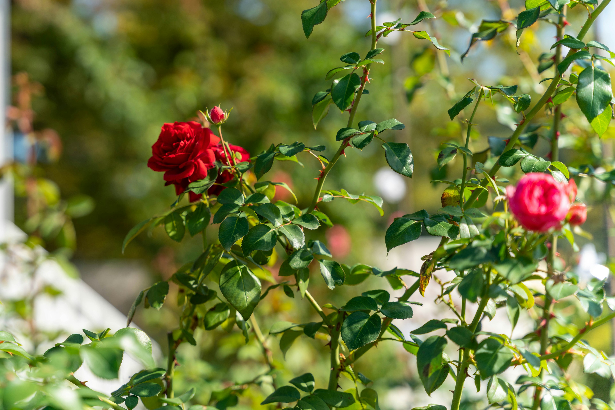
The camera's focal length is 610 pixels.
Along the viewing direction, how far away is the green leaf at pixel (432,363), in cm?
Roughly 56.5 centimetres.
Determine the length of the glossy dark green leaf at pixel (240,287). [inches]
It measures roughly 2.3 inches.
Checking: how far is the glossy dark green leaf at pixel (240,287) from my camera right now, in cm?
Approximately 61.5 centimetres.
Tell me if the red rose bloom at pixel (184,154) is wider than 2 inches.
Yes.
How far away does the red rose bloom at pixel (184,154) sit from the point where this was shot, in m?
Its depth is about 0.668 metres.
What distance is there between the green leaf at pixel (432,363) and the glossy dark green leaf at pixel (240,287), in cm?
Estimated: 20.0 centimetres.
